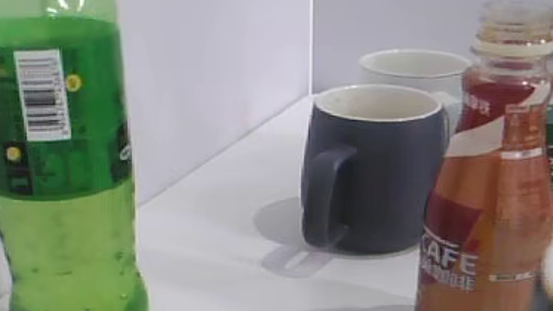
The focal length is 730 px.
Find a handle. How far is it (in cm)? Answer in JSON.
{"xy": [322, 230], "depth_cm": 40.4}
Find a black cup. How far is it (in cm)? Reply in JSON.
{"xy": [375, 135], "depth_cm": 40.9}
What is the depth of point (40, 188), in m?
0.282
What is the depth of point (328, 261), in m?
0.432
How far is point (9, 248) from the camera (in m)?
0.300
